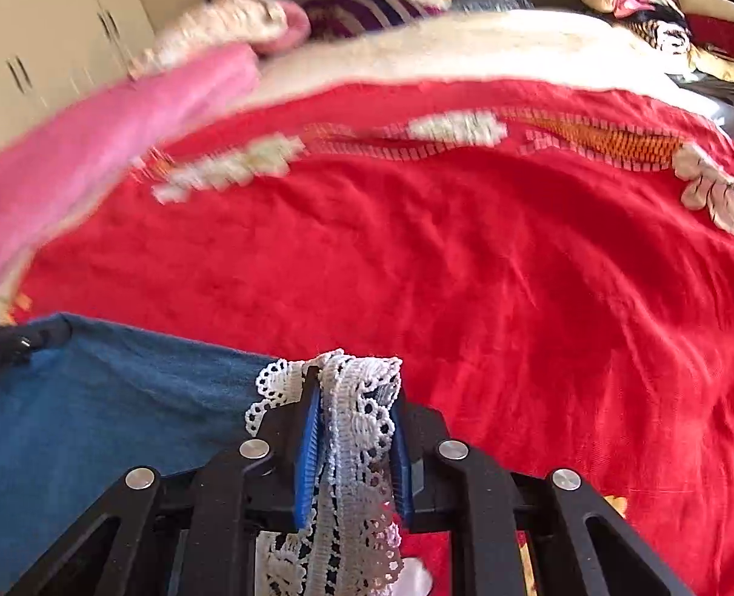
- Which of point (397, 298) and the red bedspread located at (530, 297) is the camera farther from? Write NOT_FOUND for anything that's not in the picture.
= point (397, 298)
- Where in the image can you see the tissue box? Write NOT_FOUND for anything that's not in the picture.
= NOT_FOUND
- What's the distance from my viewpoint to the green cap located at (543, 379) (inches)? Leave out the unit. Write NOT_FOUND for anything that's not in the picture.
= NOT_FOUND
